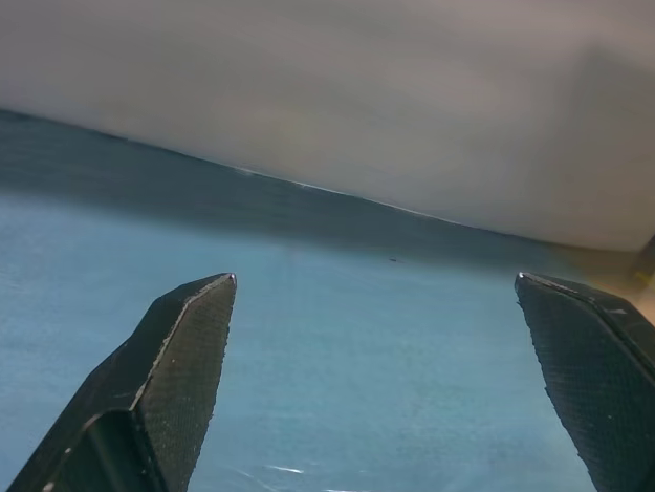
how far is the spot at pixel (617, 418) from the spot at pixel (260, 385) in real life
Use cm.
19.5

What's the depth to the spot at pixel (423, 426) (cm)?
23.4

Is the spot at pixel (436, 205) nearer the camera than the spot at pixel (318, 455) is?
No.

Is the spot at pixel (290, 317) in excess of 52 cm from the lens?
No.

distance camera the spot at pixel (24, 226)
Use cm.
31.7

